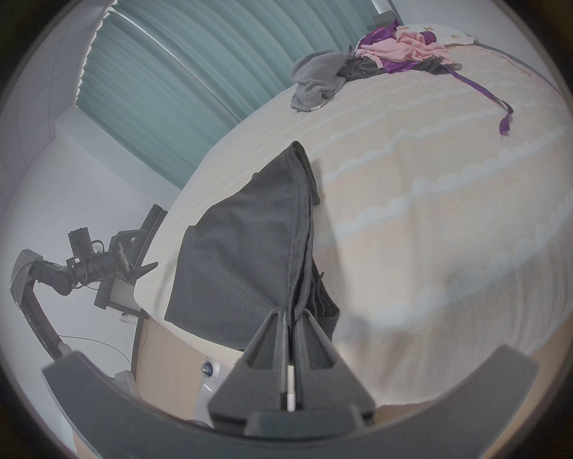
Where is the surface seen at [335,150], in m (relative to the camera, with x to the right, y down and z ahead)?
(0.066, -0.106, 0.188)

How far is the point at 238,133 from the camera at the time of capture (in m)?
0.771

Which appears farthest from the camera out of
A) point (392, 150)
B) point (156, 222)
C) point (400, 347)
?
point (156, 222)

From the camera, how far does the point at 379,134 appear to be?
6.12 inches

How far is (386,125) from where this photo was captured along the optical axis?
15.6 cm

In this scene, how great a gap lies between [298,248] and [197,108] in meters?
2.017

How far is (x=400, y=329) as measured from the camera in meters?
0.069

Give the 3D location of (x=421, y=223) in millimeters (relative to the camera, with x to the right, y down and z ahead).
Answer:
(97, -5, 89)

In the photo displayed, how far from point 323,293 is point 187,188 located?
1.011 meters

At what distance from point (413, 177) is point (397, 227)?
0.171 ft

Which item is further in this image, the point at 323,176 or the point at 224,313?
the point at 323,176

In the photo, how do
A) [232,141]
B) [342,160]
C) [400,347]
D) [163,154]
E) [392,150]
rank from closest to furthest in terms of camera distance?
[400,347] → [392,150] → [342,160] → [232,141] → [163,154]

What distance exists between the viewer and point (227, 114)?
1.360 metres

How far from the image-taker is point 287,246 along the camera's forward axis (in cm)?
13.7

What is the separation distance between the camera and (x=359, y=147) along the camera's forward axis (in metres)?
0.165

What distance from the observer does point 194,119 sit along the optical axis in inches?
54.22

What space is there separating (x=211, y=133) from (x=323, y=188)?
198.9cm

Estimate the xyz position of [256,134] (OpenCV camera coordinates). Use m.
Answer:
(-0.106, -0.336, 0.488)

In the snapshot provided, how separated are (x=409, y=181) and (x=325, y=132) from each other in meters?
0.175

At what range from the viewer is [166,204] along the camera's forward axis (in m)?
2.038

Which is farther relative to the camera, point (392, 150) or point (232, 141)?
point (232, 141)

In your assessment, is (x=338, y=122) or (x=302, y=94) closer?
(x=338, y=122)

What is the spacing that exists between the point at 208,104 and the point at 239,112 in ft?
1.173
